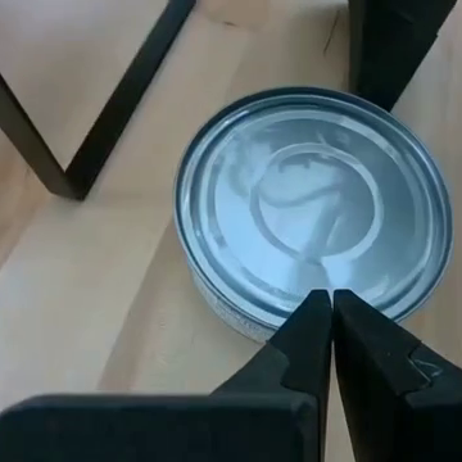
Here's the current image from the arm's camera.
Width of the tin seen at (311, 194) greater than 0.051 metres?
Yes.

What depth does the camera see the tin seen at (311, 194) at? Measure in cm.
11.2 centimetres.

